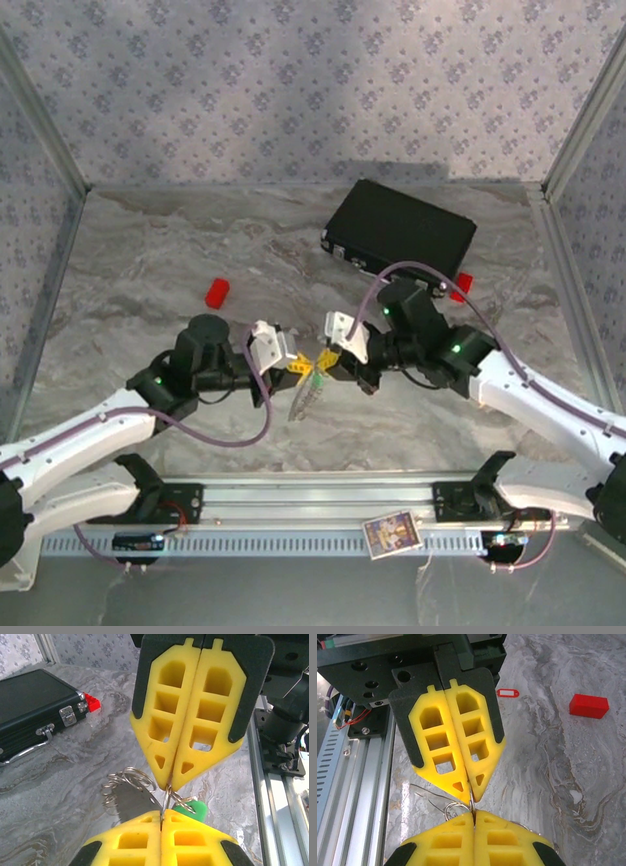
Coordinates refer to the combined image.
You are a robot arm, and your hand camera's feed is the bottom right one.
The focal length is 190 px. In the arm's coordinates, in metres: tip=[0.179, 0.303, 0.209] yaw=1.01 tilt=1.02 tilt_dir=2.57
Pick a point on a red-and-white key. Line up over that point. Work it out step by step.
Red-and-white key: pixel (508, 692)
Going straight down, the gripper lands at: (472, 854)
Offset right in the picture ≈ 0.081 m
Offset up in the picture ≈ 0.309 m
Picture right, in the arm's axes = (cos(yaw), sin(yaw)) = (cos(1.01), sin(1.01)) = (0.532, 0.847)
Picture up, in the arm's axes = (-sin(yaw), cos(yaw)) = (-0.847, 0.532)
Move = offset right * picture right + offset up * picture up = 0.081 * (0.532, 0.847) + 0.309 * (-0.847, 0.532) = (-0.219, 0.233) m
Goal = tip + move = (0.179, 0.303) + (-0.219, 0.233) = (-0.040, 0.536) m
Length of the move = sqrt((-0.219)^2 + 0.233^2) = 0.320 m
Lined up to begin with (within 0.02 m)? 0.320 >= 0.02, so no
